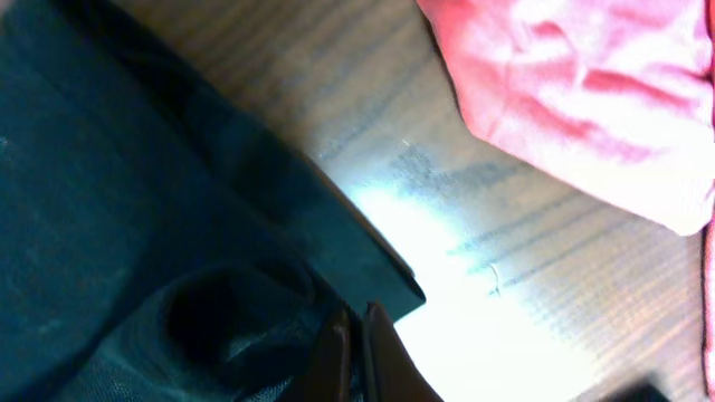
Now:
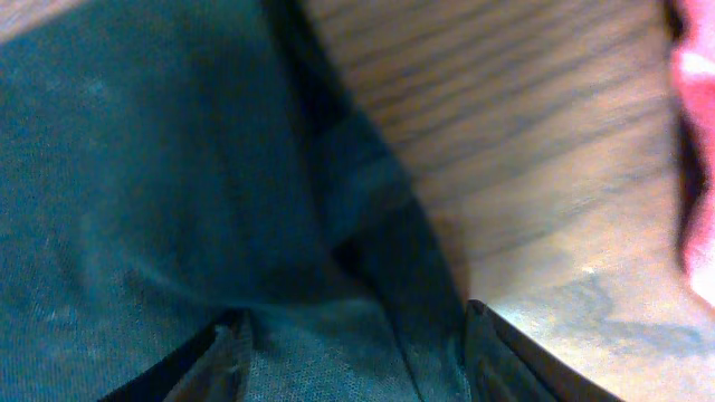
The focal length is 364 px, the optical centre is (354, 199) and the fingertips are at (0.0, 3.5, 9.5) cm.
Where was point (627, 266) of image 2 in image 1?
[431, 132]
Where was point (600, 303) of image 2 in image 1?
[423, 164]
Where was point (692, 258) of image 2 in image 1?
[465, 114]
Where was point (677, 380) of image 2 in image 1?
[493, 202]
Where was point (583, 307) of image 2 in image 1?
[413, 171]
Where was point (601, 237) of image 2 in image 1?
[406, 117]
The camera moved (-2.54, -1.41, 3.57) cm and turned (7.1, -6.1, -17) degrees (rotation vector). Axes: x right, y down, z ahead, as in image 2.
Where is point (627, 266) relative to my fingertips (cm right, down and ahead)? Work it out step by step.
In image 1: (431, 132)
Lens distortion: small
Corrected for the turn = (431, 132) rotated by (-7.1, 6.1, 17) degrees = (481, 207)
Shift in x = 481 - 627 = -146 px
Pixels from centre = 481 - 354 = 127 px
Depth = (focal length × move right - pixels from centre × move ahead) / shift = (364 × (-2.54) - 127 × 3.57) / (-146) = (-924.56 - 453.39) / (-146) = -1377.95 / (-146) = 9.4 cm
Right of the camera = (x - centre x) × depth / focal length = (627 - 354) × 9.4 / 364 = 7.1 cm
Down from the camera = (y - centre y) × depth / focal length = (266 - 199) × 9.4 / 364 = 1.7 cm
From the fingertips = (right, down, depth) - fingertips = (7.1, 1.7, 9.4) - (0.0, 3.5, 9.5) = (7.1, -1.8, -0.1) cm
Would the fingertips close on that exact spot? no
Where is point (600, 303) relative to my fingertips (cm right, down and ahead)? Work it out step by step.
In image 1: (423, 164)
Lens distortion: small
Corrected for the turn = (423, 164) rotated by (-7.1, 6.1, 17) degrees = (464, 236)
Shift in x = 464 - 600 = -136 px
Pixels from centre = 464 - 354 = 110 px
Depth = (focal length × move right - pixels from centre × move ahead) / shift = (364 × (-2.54) - 110 × 3.57) / (-136) = (-924.56 - 392.7) / (-136) = -1317.26 / (-136) = 9.7 cm
Right of the camera = (x - centre x) × depth / focal length = (600 - 354) × 9.7 / 364 = 6.6 cm
Down from the camera = (y - centre y) × depth / focal length = (303 - 199) × 9.7 / 364 = 2.8 cm
From the fingertips = (right, down, depth) - fingertips = (6.6, 2.8, 9.7) - (0.0, 3.5, 9.5) = (6.6, -0.7, 0.2) cm
Would the fingertips close on that exact spot? no
